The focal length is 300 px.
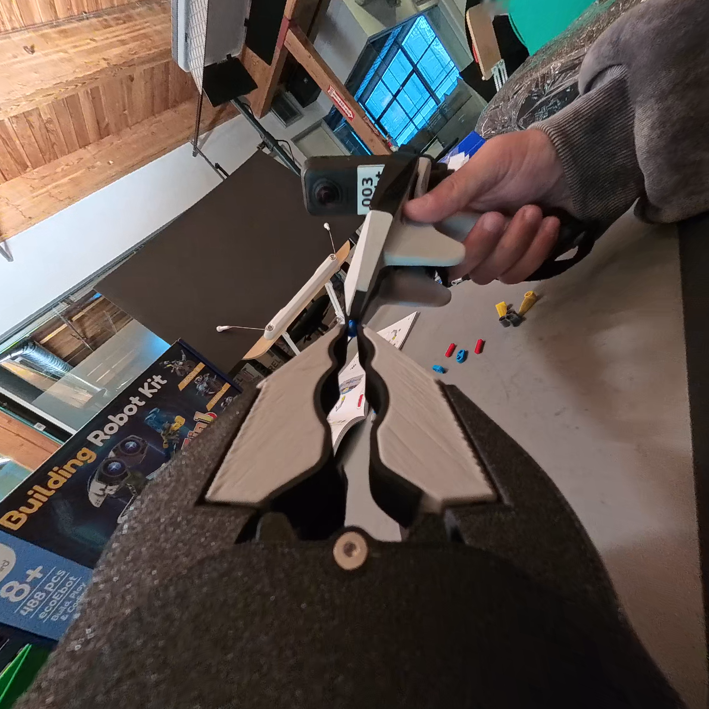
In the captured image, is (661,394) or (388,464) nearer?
(388,464)

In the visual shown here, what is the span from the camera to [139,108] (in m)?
3.550

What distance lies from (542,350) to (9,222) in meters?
4.572

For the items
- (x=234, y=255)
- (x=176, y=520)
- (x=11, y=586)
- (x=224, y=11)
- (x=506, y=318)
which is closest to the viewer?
(x=176, y=520)

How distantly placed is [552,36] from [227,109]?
4.960 m

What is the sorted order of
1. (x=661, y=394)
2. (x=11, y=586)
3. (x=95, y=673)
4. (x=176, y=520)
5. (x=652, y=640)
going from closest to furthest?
(x=95, y=673), (x=176, y=520), (x=652, y=640), (x=661, y=394), (x=11, y=586)

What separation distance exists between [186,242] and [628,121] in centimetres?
63.0

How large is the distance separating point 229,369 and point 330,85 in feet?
15.851

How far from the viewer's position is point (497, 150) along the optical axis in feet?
0.578

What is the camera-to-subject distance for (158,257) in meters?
0.560

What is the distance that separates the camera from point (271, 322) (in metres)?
0.530

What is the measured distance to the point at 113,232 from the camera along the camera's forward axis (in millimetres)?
3392

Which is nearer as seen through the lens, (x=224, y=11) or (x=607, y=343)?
(x=607, y=343)

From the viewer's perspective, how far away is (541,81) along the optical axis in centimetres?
56.1

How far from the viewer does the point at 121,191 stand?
350.6 centimetres

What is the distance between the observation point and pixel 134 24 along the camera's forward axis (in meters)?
2.698

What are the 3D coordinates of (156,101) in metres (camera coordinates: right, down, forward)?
(-2.402, -3.057, 3.673)

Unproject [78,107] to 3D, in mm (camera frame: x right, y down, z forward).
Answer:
(-2700, -2409, 2966)

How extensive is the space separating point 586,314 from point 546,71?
63.4 cm

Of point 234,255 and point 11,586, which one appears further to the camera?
point 234,255

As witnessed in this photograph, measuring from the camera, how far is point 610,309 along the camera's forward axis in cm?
19.6

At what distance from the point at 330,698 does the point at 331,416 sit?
0.365 metres

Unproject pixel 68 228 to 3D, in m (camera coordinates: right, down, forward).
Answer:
(-2.996, -1.309, 3.174)
